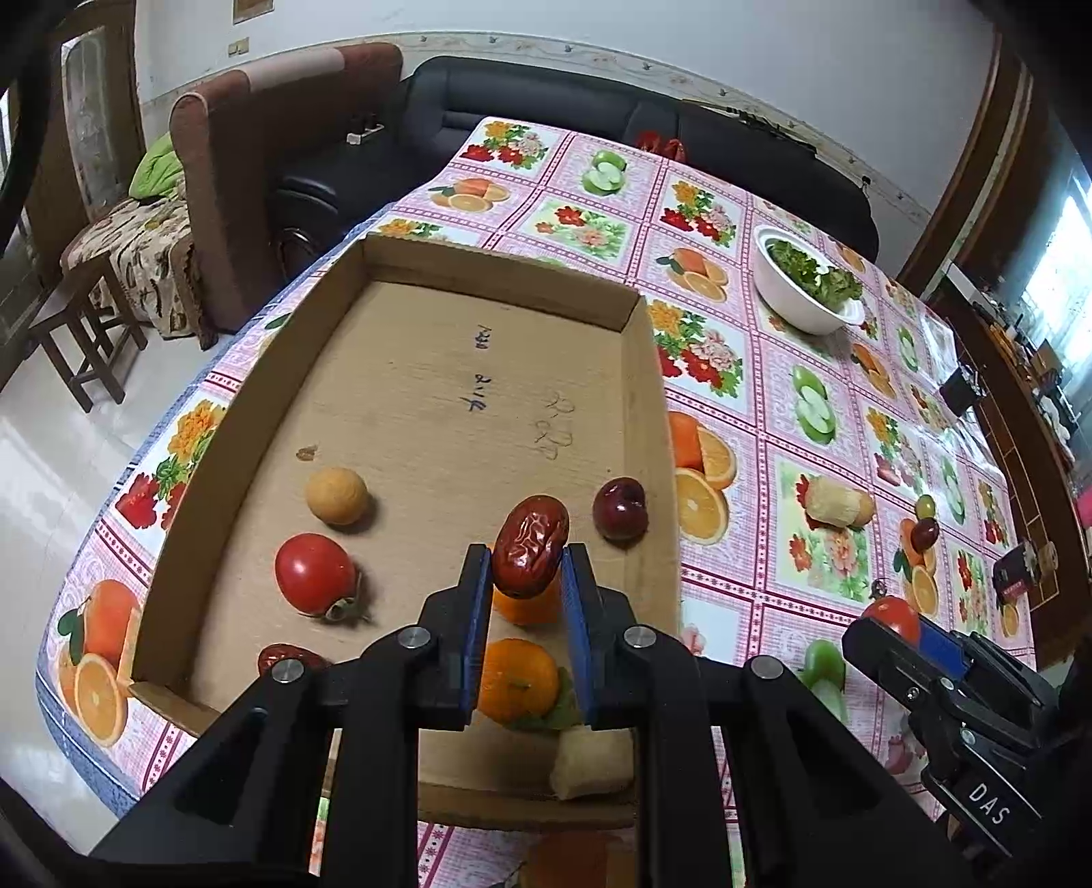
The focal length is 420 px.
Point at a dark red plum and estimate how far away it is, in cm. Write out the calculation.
Location: (620, 509)
Edge pixels: (592, 512), (647, 512)
Size in pixels = 647 - 592 = 55 px
Physical size ~ 2.6 cm
Depth = focal length * physical size / size in pixels = 420 * 2.6 / 55 = 19.9 cm
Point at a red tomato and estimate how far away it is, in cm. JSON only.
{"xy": [314, 572], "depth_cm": 13.8}
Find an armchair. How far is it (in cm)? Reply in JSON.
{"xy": [267, 165], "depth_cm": 86.6}
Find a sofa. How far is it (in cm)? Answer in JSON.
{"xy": [546, 102], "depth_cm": 105.1}
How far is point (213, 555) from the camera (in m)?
0.150
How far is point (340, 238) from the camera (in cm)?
101.8
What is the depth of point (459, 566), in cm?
17.9
